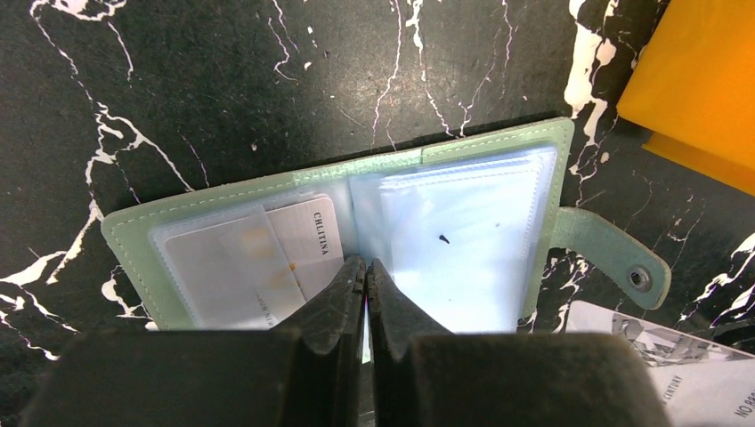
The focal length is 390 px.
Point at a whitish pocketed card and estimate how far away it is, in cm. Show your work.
Location: (305, 226)
Edge pixels: (286, 256), (338, 234)
Size in the image = sqrt((338 - 286)^2 + (256 - 234)^2) = 56 px
Actual size: about 2.0 cm
Depth = focal length * actual size / size in the image = 390 * 2.0 / 56 = 13.9 cm
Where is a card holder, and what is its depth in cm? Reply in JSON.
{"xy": [447, 209], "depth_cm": 13.6}
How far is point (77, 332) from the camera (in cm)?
13.8
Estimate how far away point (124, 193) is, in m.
0.115
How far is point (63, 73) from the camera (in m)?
0.095
